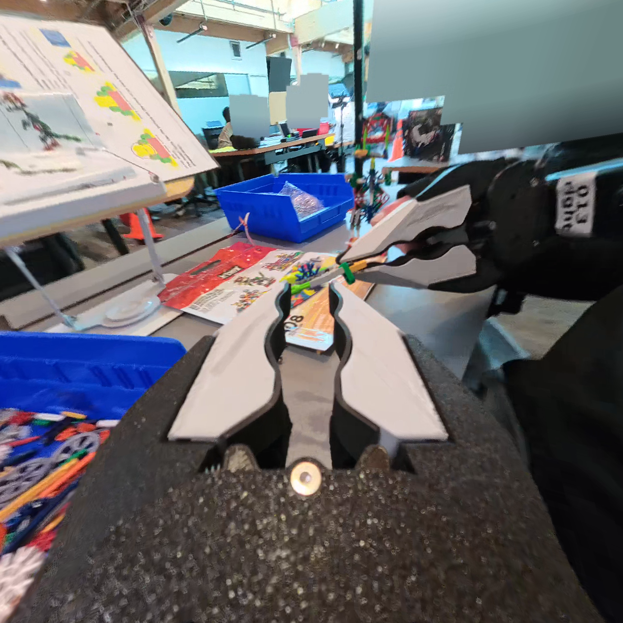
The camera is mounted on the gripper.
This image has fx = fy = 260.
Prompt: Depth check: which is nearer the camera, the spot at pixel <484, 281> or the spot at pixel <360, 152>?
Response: spot at pixel <484, 281>

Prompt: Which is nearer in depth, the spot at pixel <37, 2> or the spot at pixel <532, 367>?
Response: spot at pixel <532, 367>

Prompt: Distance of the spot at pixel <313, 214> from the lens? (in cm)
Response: 57.3

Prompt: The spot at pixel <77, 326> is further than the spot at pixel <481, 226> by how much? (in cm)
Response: 19.5

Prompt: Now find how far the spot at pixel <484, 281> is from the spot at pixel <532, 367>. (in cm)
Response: 15.7

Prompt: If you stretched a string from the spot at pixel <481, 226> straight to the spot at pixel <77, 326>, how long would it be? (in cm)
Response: 51.3

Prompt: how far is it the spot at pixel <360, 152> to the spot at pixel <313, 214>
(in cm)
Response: 19.0

